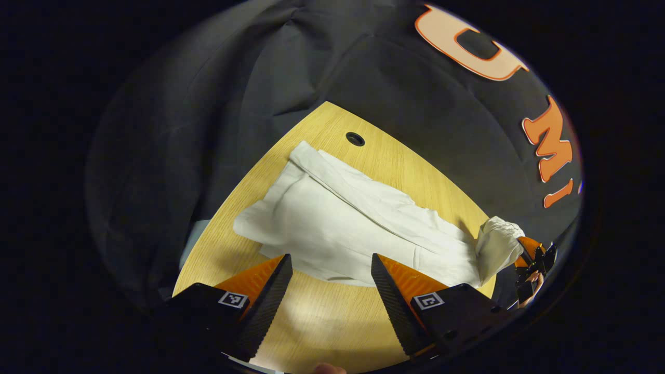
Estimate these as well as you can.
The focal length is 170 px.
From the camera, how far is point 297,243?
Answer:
That's 3.0 in.
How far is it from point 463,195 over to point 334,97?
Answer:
Around 10.7 in.
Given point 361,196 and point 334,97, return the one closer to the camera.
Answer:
Point 361,196 is the nearer one.
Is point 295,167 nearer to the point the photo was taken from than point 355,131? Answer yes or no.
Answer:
Yes.
